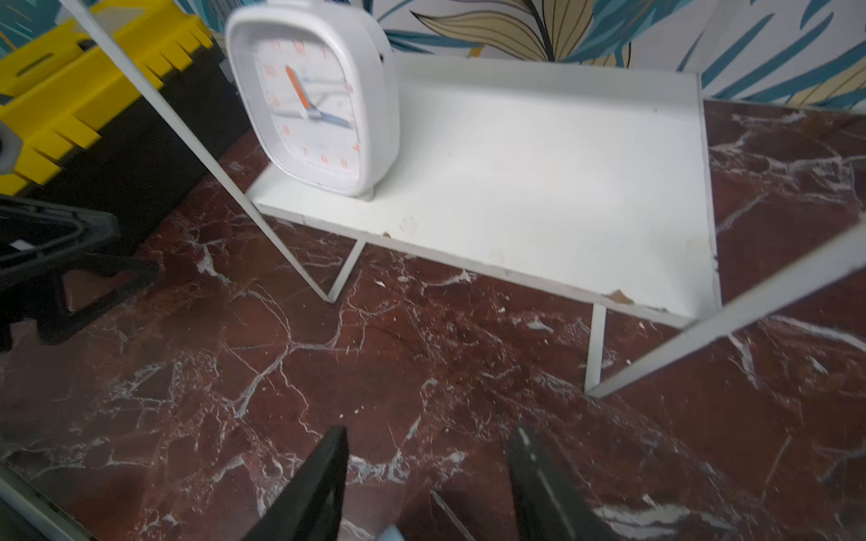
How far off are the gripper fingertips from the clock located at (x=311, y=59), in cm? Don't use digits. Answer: Eighteen centimetres
